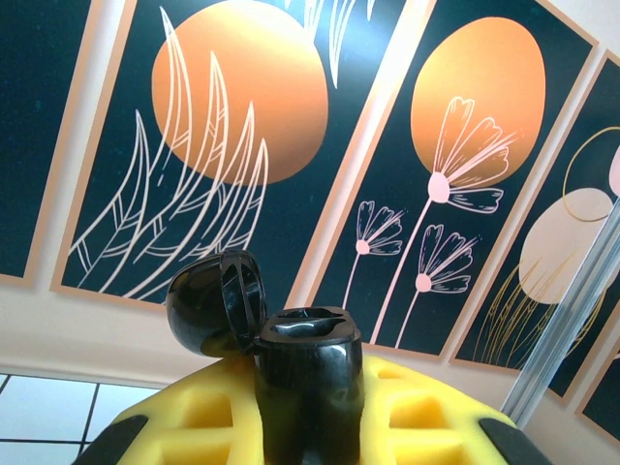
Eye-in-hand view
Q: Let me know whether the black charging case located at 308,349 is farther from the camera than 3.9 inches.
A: No
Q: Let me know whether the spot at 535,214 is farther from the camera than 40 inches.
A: No
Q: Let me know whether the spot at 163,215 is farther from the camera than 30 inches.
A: No
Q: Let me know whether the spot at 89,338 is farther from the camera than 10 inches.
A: Yes
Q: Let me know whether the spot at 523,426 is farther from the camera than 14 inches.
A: Yes
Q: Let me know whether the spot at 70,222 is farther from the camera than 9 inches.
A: Yes
